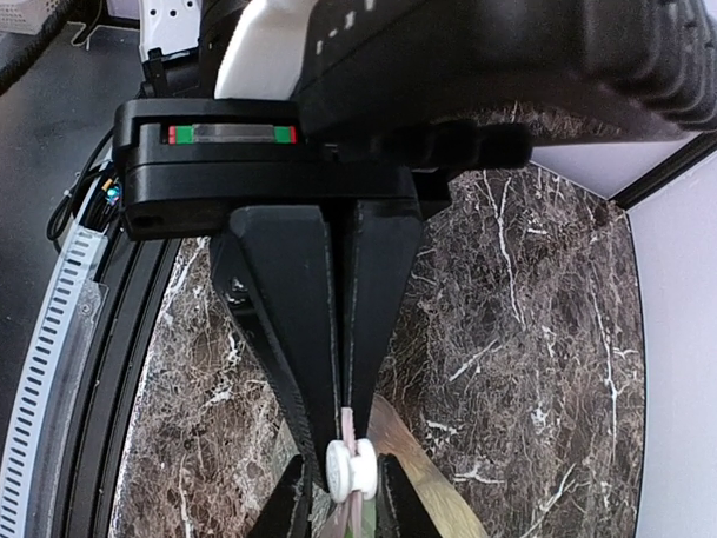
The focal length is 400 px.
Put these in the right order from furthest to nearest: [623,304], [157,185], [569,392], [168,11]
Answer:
[623,304] > [569,392] > [168,11] > [157,185]

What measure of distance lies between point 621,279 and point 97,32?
0.94m

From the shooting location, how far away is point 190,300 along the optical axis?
38.0cm

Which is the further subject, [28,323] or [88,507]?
[28,323]

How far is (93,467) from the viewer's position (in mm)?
293

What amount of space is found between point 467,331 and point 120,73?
1.876ft

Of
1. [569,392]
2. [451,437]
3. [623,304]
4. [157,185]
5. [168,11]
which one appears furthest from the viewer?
[623,304]

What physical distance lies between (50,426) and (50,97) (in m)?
0.42

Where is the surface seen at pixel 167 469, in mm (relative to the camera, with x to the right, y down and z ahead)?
(-177, 189, 317)

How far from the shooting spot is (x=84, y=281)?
34.8 centimetres

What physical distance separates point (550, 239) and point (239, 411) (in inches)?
19.09

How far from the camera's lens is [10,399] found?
0.923 ft

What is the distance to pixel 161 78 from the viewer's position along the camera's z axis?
301 mm

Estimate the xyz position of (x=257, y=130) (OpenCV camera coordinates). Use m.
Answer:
(-0.022, -0.030, 0.083)

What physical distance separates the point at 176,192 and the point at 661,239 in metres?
0.79

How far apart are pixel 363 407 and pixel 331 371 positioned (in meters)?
0.01

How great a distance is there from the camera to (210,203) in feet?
0.26

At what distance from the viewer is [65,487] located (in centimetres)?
27.4

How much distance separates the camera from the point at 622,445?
47.5 cm

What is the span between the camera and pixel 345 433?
9.2 centimetres

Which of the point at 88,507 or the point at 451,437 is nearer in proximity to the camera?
the point at 88,507

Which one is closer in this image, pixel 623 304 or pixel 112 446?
pixel 112 446

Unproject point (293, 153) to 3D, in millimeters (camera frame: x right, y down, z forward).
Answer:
(-14, -25, 85)
